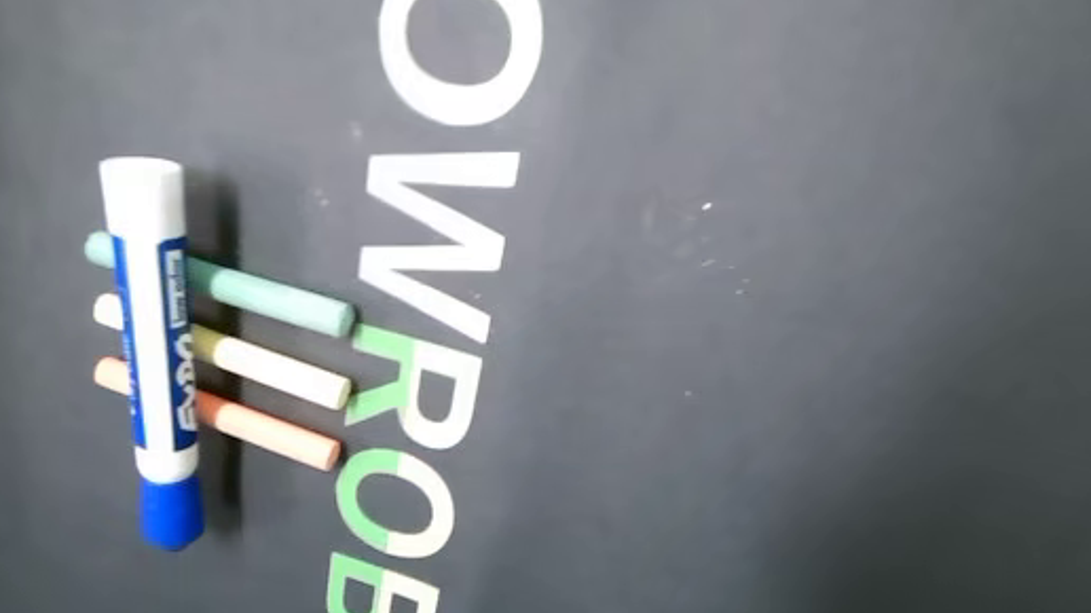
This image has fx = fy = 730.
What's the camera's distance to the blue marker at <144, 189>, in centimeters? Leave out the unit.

18.2

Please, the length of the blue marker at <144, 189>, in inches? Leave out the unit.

4.5

